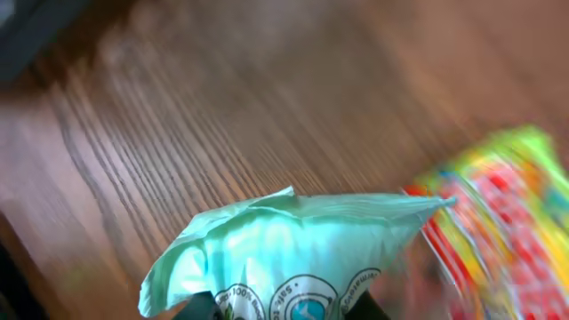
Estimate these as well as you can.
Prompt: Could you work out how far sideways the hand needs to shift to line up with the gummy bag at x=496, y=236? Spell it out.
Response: right: five inches

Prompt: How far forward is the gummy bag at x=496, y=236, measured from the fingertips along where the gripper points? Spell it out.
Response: three inches

